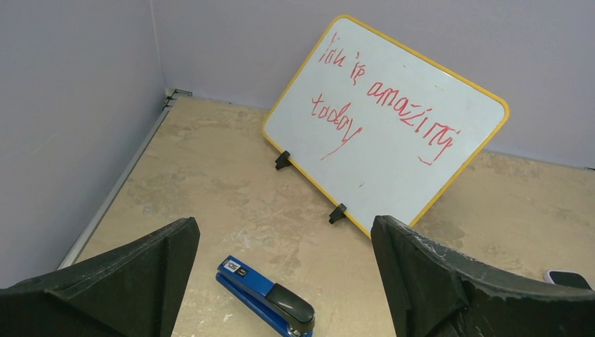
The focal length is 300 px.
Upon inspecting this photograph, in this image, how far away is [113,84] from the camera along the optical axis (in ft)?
1.608

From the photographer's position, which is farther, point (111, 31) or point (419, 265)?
point (111, 31)

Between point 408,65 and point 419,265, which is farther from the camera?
point 408,65

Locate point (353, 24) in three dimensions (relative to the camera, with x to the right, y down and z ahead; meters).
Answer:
(0.093, -0.264, 0.539)

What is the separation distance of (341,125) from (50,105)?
16.25 inches

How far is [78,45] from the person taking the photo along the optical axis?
0.399m

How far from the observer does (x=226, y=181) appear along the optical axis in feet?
1.783

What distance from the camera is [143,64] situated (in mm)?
584

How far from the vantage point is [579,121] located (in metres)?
0.709

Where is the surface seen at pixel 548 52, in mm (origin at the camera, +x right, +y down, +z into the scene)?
(495, -239, 600)

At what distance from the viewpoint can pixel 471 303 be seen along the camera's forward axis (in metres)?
0.068

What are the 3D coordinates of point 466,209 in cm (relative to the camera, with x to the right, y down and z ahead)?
(33.1, 7.7, 60.3)

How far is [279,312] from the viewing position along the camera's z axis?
36.3 centimetres

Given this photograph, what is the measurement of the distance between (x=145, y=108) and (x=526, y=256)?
0.791m

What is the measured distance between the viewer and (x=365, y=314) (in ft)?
1.396

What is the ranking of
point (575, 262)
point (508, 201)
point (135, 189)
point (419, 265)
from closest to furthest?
1. point (419, 265)
2. point (135, 189)
3. point (575, 262)
4. point (508, 201)

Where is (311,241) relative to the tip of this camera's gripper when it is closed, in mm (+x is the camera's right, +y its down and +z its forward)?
(24, 89, 342)

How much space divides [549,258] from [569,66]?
0.395 metres

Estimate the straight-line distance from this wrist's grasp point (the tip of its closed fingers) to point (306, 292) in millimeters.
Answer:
320

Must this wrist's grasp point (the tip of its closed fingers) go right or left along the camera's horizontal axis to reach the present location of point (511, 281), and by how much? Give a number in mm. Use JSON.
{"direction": "right", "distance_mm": 57}

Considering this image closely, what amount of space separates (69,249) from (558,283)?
0.776 meters

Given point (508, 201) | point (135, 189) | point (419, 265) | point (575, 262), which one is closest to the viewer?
point (419, 265)

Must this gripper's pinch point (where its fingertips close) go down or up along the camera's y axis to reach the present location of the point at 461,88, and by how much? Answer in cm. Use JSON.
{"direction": "up", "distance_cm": 14.7}

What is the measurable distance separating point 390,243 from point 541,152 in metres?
0.882

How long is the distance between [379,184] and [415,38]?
1.057ft

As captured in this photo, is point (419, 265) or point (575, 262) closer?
point (419, 265)

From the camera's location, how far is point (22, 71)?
0.322 m
